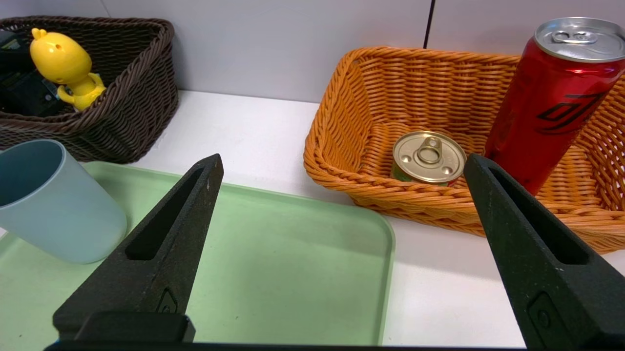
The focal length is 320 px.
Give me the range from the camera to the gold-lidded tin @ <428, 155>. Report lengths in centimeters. About 29 centimeters from the camera.
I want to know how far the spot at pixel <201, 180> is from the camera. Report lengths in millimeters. It's roughly 109 millimeters from the lens.
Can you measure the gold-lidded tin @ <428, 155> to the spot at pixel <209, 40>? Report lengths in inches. They're about 12 inches apart.
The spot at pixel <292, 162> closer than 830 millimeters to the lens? Yes
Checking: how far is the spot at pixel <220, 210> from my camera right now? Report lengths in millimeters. Close to 327 millimeters.
